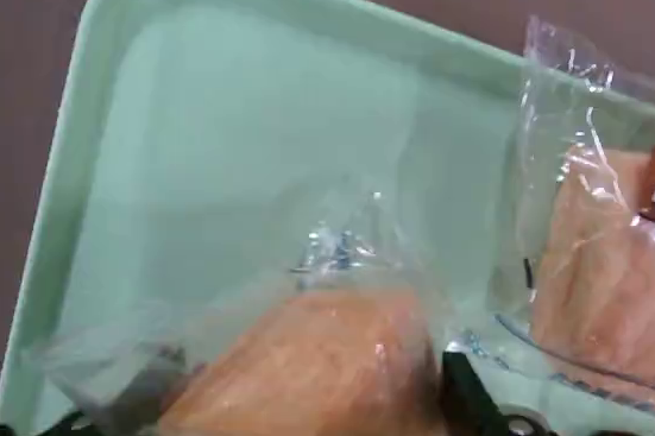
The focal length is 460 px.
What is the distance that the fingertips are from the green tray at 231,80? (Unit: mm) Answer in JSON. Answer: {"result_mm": 97}
